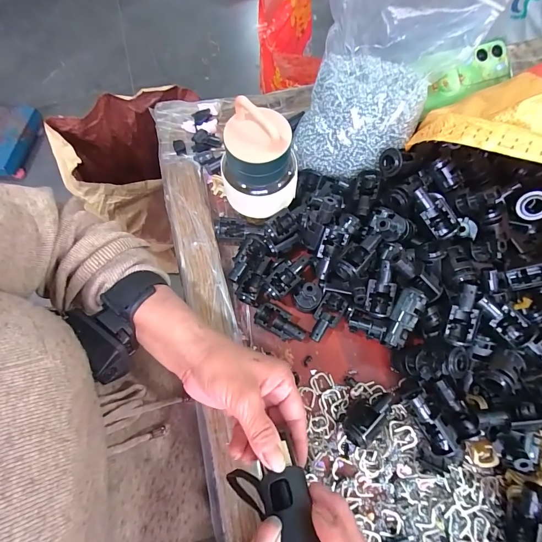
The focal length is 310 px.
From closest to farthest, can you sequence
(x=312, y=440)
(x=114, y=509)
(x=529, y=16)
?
(x=114, y=509) < (x=312, y=440) < (x=529, y=16)

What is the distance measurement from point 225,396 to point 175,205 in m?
0.231

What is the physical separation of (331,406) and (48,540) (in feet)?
0.733

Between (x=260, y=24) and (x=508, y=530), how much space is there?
2.460ft

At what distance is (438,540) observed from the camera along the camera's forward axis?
0.260 metres

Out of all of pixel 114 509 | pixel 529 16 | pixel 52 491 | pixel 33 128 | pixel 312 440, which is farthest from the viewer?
pixel 33 128

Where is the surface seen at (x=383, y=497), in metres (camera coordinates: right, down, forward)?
(0.099, 0.200, 0.278)

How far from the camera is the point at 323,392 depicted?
12.15 inches

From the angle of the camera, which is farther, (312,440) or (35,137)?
(35,137)

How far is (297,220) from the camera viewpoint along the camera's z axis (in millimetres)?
344

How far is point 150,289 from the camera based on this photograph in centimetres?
26.6

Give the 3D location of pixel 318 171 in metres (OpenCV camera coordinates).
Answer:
(0.054, -0.114, 0.360)

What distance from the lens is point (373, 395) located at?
307mm

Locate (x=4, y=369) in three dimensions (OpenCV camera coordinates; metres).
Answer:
(-0.150, 0.055, 0.178)

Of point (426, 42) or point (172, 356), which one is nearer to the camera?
point (172, 356)

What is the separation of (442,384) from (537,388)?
2.75 inches

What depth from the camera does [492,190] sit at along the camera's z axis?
288 millimetres

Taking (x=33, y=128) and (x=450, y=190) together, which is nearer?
(x=450, y=190)

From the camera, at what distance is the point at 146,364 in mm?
311

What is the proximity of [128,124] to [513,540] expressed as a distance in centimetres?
88.7

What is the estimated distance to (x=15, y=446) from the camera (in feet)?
0.542

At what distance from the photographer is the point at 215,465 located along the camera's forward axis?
0.281m

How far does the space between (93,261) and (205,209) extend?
5.41 inches
